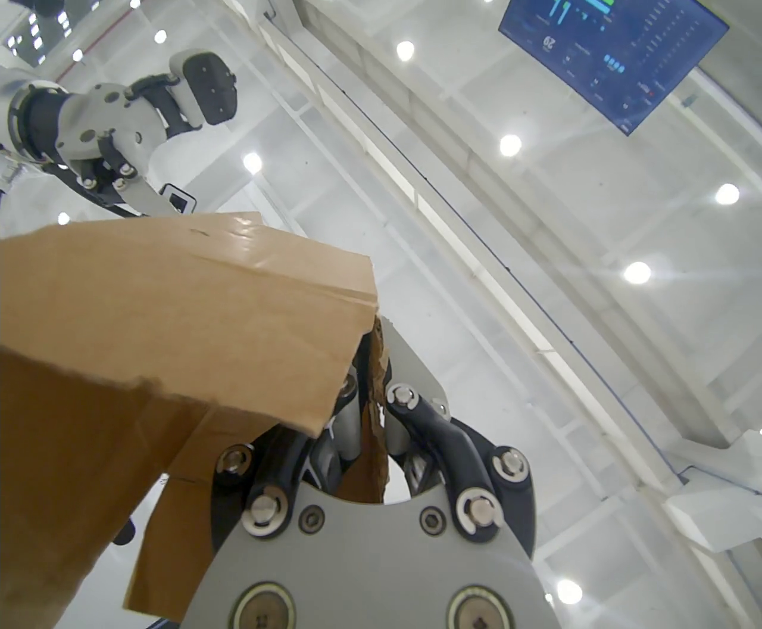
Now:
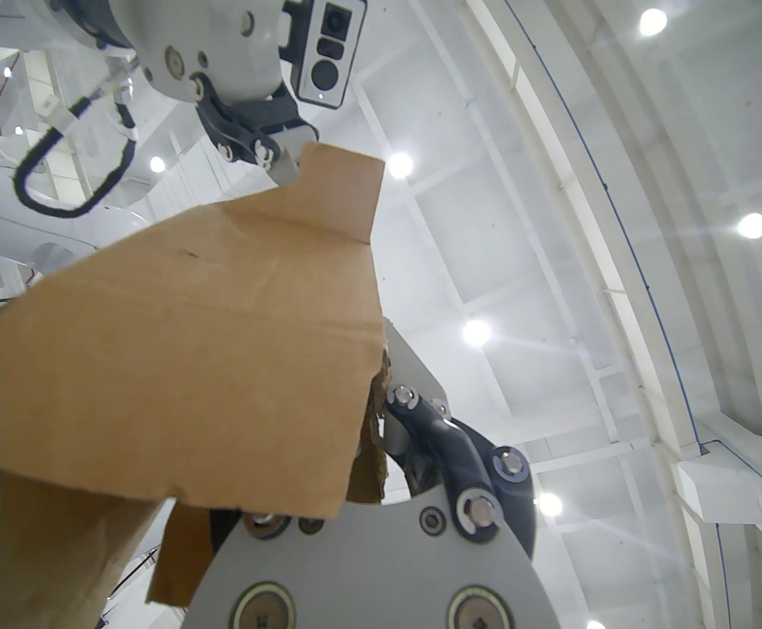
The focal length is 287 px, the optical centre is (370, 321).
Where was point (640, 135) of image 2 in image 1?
[523, 227]
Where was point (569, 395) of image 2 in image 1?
[545, 461]
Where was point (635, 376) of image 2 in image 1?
[595, 425]
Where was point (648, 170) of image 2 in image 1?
[538, 251]
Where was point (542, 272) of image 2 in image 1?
[481, 347]
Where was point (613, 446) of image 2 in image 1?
[605, 504]
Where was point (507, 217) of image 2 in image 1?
[439, 306]
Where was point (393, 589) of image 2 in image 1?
on the gripper
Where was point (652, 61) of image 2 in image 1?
[515, 173]
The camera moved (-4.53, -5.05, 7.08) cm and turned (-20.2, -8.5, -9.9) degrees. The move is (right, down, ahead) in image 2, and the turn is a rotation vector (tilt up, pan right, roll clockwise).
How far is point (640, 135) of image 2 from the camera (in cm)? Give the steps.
In image 1: (523, 227)
Lens distortion: too large to triangulate
Depth by eye ~ 329.6 cm
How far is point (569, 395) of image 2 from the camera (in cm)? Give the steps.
In image 1: (545, 461)
Lens distortion: small
With the camera's turn undone = (545, 461) rotated by (20.2, 8.5, 9.9) degrees = (564, 388)
Shift in y = 388 - 395 = -7 px, too small to triangulate
Depth by eye ~ 429.5 cm
